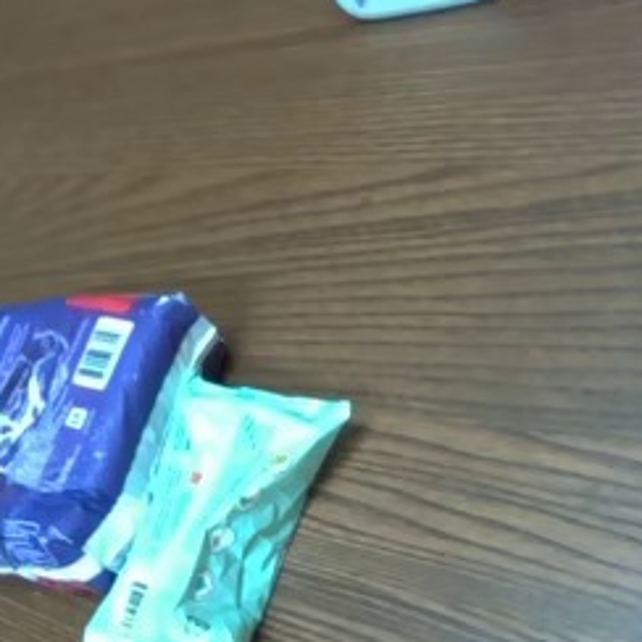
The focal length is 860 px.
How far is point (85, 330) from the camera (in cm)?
37.7
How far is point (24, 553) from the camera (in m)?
0.347
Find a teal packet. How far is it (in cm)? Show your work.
Location: (251, 438)
Edge pixels: (148, 497), (283, 556)
Span in the image = sqrt((283 - 148)**2 + (556 - 497)**2) = 147 px
Real span ~ 5.9 cm
Depth = focal length * real span / span in the image = 860 * 5.9 / 147 = 34.5 cm
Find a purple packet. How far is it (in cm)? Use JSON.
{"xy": [27, 485], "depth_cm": 35.3}
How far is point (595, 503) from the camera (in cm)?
29.6
